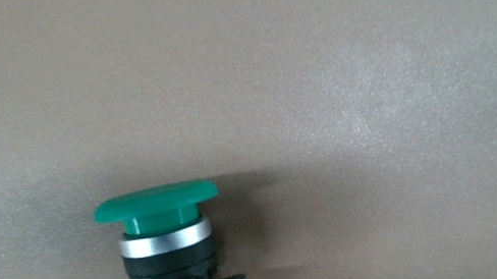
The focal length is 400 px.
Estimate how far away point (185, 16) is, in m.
0.14
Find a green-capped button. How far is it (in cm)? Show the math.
Pixel: (155, 212)
Edge pixels: (152, 188), (162, 233)
Size in pixels = sqrt((162 - 152)^2 + (233 - 188)^2) = 46 px
Physical size: about 1.5 cm
Depth = focal length * physical size / size in pixels = 400 * 1.5 / 46 = 13.0 cm
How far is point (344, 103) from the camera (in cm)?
13.9
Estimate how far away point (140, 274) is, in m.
0.13
